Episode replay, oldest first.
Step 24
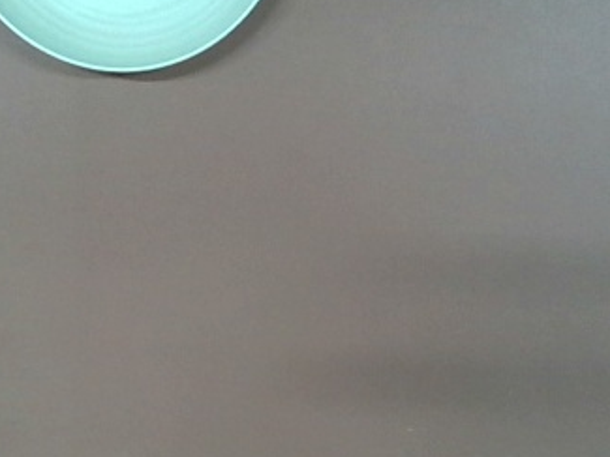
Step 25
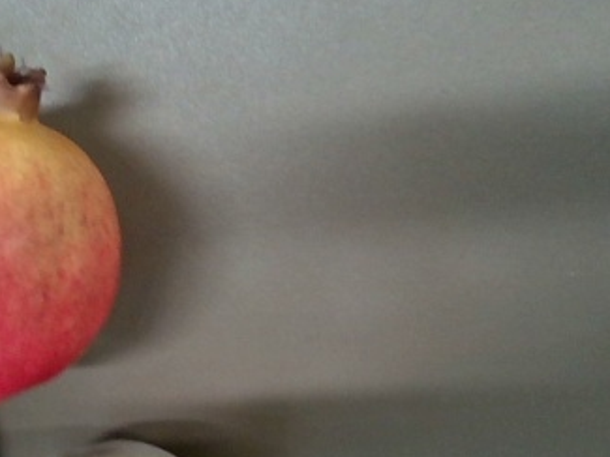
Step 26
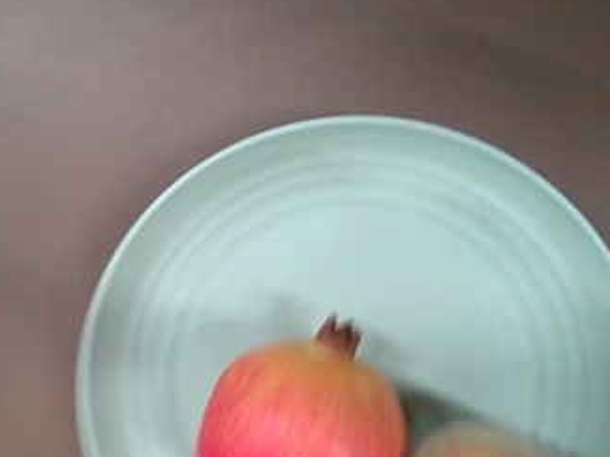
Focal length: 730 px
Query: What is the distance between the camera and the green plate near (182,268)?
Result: About 12.0 in.
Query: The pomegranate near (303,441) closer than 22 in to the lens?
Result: Yes.
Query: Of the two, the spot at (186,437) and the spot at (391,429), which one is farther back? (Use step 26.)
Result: That would be the spot at (186,437).
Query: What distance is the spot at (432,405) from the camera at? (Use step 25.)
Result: About 8.2 in.
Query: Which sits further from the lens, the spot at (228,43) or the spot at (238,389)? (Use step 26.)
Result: The spot at (228,43) sits farther back.
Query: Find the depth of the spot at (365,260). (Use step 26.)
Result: 12.1 in or so.
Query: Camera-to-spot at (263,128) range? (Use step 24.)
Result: Depth: 20.9 in.
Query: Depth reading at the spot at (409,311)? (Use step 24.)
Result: 22.4 in from the camera.
